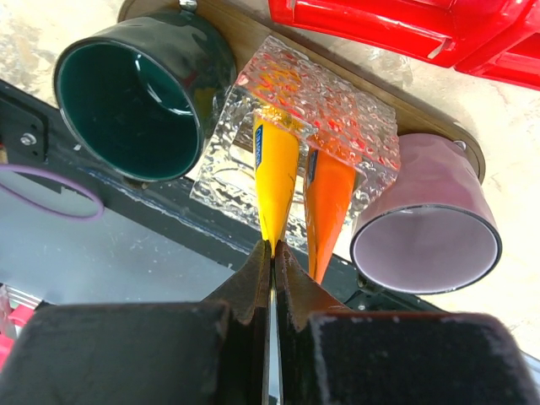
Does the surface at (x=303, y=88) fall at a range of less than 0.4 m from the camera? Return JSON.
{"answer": true}
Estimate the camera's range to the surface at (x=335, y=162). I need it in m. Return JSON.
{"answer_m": 0.18}
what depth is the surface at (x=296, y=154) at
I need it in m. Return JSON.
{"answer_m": 0.17}
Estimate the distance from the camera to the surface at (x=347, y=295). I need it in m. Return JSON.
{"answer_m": 0.44}
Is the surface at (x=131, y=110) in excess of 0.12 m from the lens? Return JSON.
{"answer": true}
